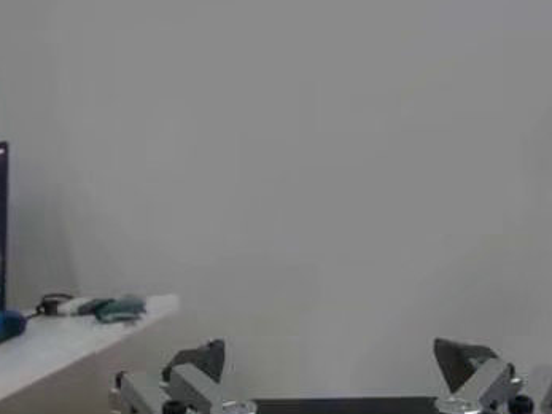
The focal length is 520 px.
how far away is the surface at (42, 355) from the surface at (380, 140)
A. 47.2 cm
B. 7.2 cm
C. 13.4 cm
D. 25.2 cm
A

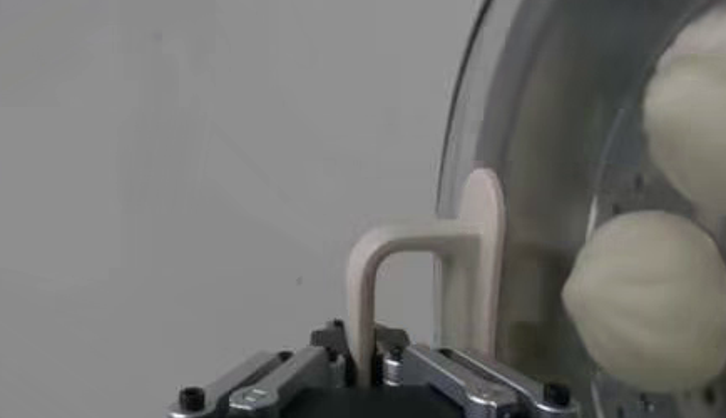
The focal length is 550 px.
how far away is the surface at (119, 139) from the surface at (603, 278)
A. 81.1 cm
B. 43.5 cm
B

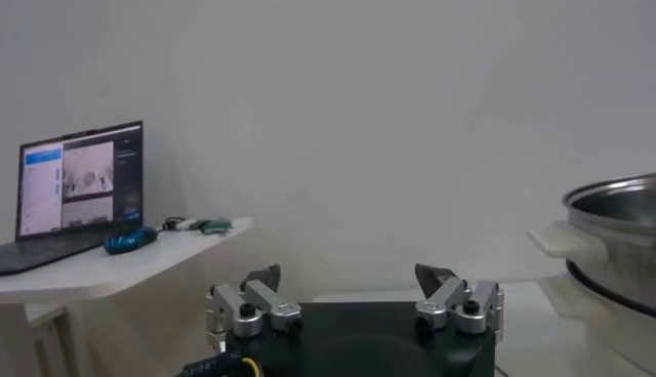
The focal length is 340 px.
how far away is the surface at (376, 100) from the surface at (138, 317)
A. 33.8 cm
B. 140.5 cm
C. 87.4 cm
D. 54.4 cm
C

